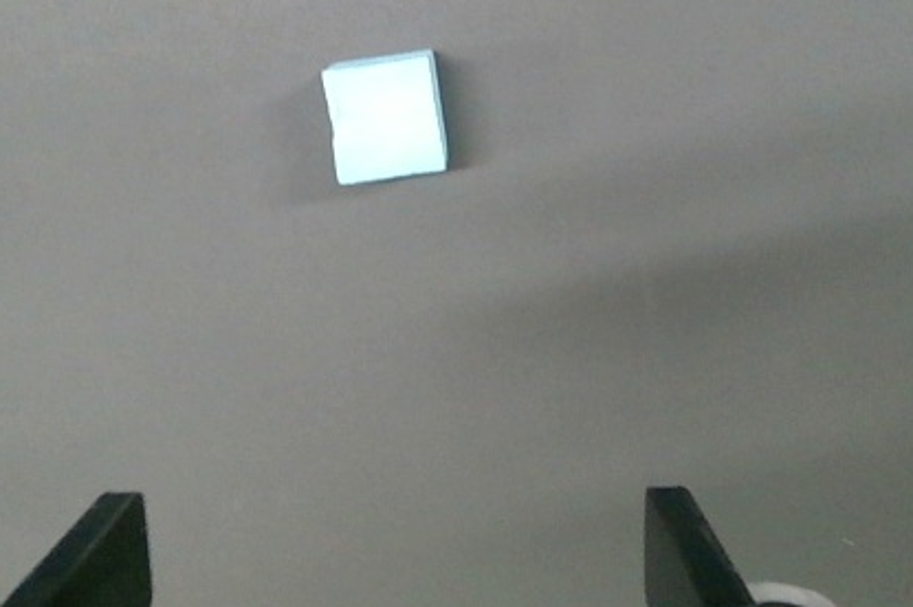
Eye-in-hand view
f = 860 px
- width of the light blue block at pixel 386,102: 6 centimeters.
